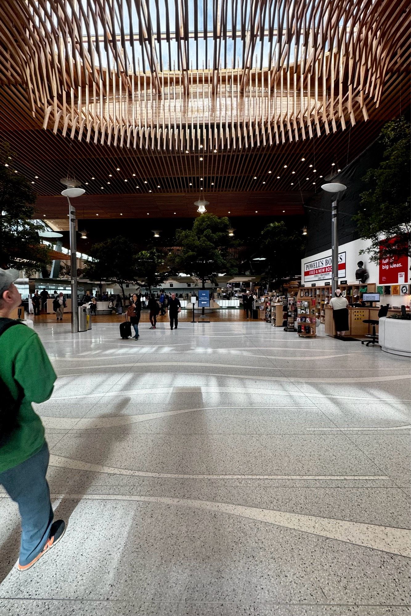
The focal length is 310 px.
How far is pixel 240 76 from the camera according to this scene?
384 cm

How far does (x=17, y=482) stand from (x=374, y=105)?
11264 millimetres

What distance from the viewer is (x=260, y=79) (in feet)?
12.8

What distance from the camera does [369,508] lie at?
200cm

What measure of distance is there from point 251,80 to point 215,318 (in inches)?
618

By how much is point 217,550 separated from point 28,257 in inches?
477

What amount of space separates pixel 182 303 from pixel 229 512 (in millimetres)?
34477

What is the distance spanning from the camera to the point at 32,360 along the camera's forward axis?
1.27 metres

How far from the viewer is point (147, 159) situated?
1348 cm

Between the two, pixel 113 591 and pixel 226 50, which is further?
pixel 226 50

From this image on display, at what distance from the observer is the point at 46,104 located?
3475 mm

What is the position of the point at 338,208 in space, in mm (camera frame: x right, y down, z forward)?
(6092, -4578, 14016)

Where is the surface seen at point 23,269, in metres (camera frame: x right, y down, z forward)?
(-7.05, -1.47, 11.80)

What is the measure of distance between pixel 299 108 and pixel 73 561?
5.35 m

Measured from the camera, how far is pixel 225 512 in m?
1.97

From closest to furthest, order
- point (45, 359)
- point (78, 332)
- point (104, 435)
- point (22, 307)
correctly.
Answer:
1. point (45, 359)
2. point (104, 435)
3. point (78, 332)
4. point (22, 307)

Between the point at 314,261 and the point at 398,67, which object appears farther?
the point at 314,261

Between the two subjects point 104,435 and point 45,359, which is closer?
point 45,359

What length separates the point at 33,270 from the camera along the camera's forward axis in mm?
11992

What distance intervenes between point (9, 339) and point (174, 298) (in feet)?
38.3

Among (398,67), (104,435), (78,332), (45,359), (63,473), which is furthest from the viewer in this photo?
(78,332)

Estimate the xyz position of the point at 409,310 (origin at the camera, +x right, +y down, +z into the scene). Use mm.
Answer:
(5766, 83, 8633)

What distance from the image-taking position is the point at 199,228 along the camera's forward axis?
19109 millimetres
